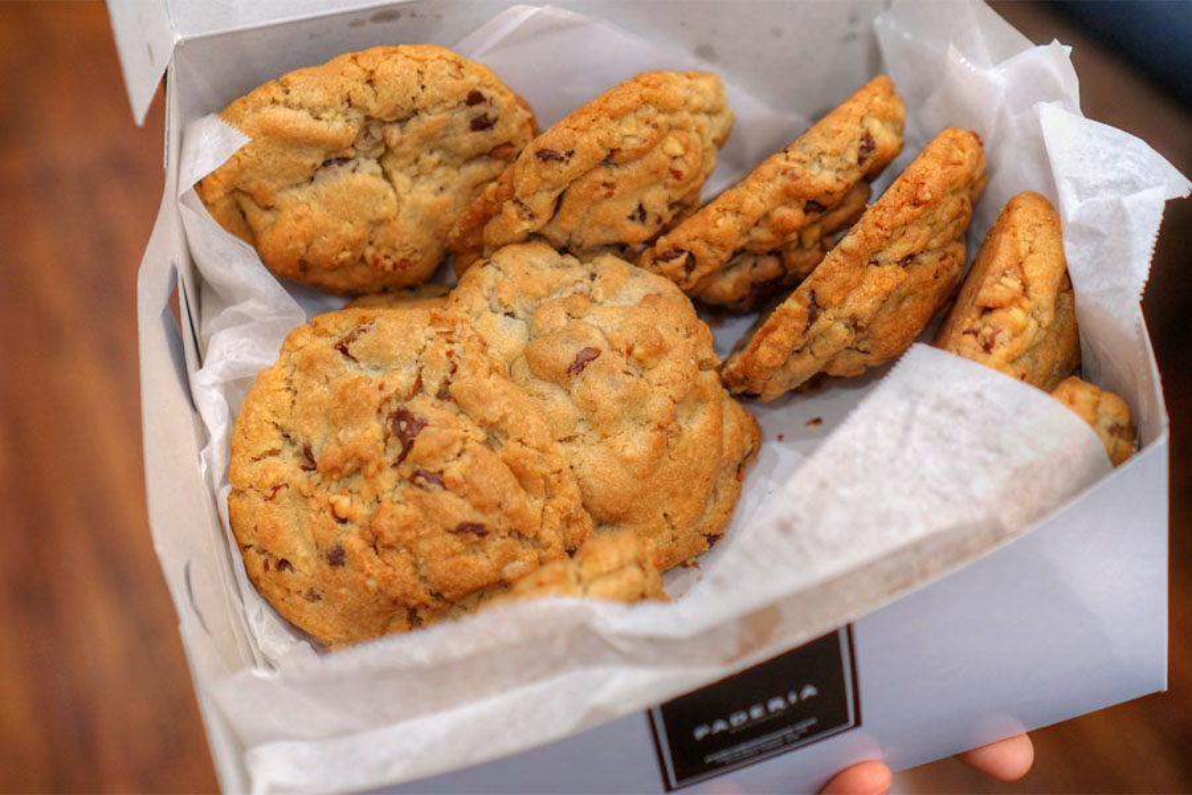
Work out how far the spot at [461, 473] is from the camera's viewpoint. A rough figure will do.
~15 in.
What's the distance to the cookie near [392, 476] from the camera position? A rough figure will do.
~15 in.
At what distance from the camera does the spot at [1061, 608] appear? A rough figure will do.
~14 in.
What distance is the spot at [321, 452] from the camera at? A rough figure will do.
~15 in.
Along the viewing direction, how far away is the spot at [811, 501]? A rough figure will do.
~14 in.
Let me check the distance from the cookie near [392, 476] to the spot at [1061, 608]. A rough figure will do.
~7 in.
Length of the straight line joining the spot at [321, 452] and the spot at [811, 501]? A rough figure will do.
~5 in.
